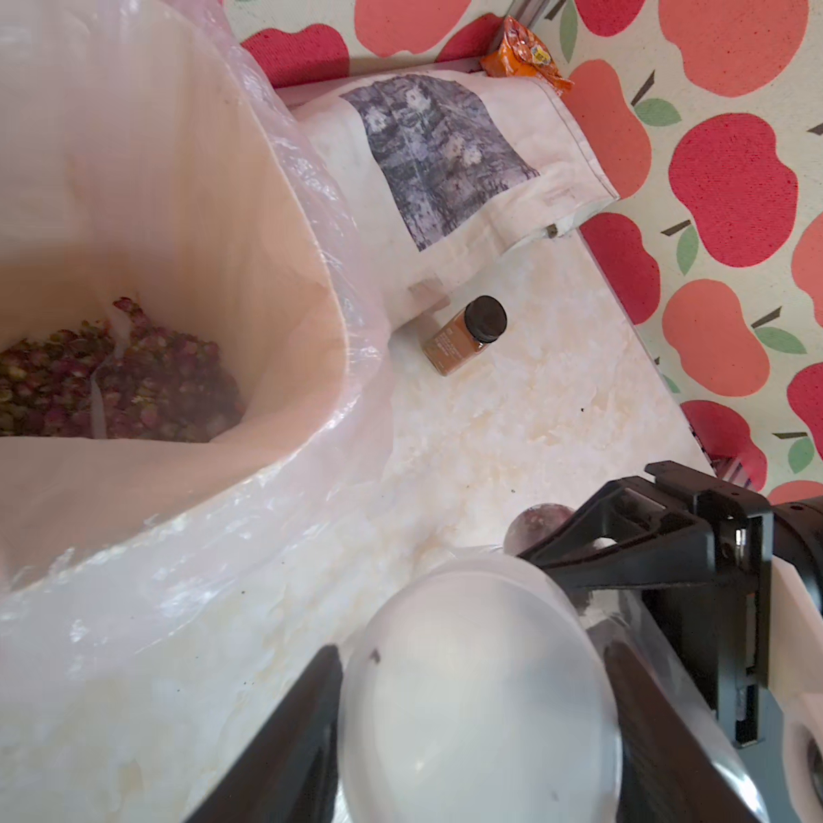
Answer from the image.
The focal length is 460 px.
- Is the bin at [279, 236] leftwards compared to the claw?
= yes
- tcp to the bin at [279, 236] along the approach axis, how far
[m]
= 0.160
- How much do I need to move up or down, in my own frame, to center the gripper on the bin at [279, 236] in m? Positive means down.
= -0.057
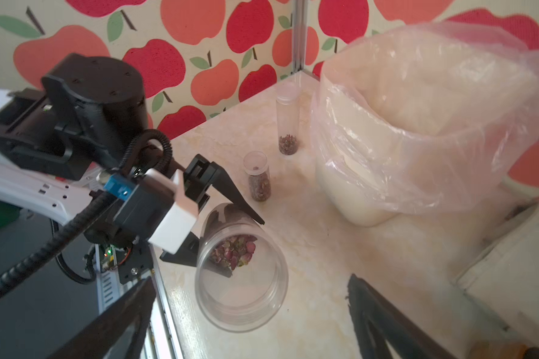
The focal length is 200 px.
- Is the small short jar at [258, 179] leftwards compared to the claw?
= no
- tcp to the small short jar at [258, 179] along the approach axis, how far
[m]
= 0.328
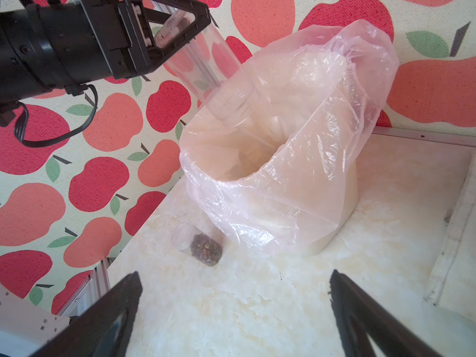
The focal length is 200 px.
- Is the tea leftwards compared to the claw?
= yes
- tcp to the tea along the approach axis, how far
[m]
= 0.265
